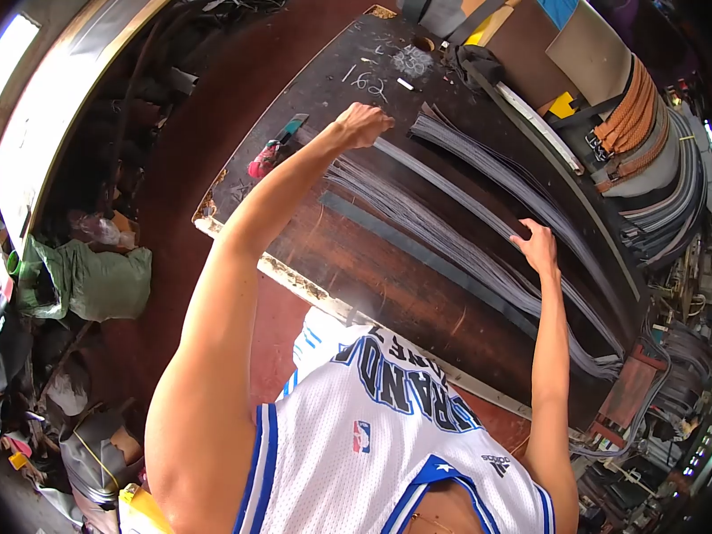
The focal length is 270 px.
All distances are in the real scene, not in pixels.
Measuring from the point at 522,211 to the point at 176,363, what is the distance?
0.748 meters

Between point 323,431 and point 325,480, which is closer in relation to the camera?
point 325,480

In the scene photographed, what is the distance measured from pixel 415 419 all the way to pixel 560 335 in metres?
0.322

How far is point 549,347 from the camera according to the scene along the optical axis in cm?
37.1

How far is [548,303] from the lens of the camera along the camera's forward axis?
16.49 inches

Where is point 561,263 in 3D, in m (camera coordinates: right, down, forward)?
(0.559, -0.011, 0.593)

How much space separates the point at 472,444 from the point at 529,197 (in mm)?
570

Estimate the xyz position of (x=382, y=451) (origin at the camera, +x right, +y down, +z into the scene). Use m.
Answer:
(0.022, 0.152, 0.189)

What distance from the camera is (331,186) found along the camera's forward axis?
0.545 meters

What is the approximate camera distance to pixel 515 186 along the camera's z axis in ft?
1.813

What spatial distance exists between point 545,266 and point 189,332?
0.576m

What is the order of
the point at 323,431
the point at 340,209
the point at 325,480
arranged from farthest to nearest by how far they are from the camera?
the point at 340,209 > the point at 323,431 > the point at 325,480

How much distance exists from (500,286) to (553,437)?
391mm

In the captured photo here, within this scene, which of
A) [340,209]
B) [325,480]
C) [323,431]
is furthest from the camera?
[340,209]

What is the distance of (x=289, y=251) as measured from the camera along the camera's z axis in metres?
0.545

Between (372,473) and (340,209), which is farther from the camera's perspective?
(340,209)

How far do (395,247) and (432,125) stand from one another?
0.929ft

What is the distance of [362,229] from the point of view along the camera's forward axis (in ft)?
1.830

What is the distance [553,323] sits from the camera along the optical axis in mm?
388

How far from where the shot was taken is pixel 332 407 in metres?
0.213

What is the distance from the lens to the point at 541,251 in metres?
0.460

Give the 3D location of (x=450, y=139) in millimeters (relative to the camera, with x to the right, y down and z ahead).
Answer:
(210, -281, 532)
